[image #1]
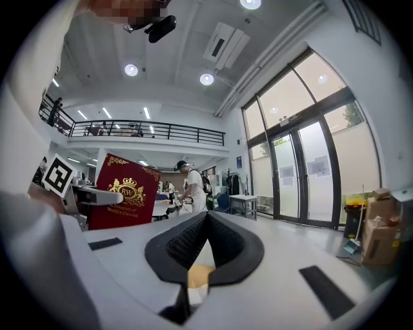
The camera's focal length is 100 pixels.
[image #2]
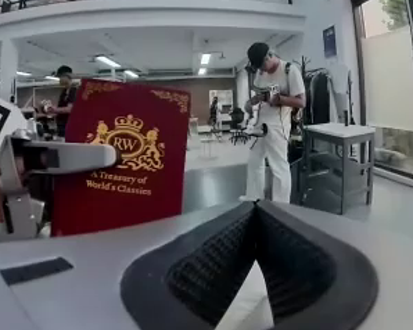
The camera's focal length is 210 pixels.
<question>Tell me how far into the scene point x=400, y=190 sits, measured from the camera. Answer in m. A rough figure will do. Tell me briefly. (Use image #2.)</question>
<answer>I'd say 1.8 meters.</answer>
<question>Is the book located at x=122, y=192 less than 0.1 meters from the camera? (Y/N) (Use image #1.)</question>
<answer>N</answer>
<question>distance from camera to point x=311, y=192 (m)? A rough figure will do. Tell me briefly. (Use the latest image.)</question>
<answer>Roughly 2.3 meters.</answer>
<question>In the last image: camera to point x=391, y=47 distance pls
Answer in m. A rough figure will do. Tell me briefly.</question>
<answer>Depth: 1.6 meters.</answer>
